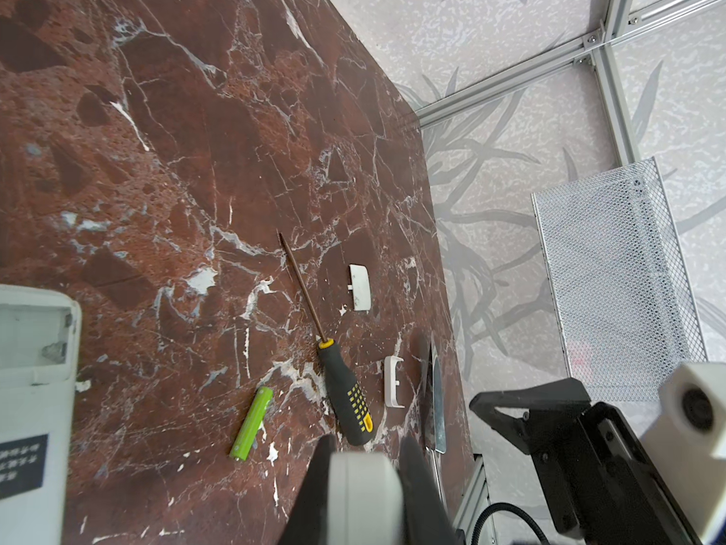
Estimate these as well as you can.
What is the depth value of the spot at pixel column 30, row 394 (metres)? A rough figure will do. Roughly 0.13 metres from the viewpoint.
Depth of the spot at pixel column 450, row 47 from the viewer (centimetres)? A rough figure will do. Roughly 61 centimetres.
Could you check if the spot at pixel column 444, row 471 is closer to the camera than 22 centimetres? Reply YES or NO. NO.
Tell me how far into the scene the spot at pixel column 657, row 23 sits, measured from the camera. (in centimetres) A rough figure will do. 56 centimetres.
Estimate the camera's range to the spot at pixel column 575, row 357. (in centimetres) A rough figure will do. I'd say 57 centimetres.
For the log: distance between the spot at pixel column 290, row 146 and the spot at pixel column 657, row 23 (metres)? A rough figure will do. That's roughly 0.71 metres.
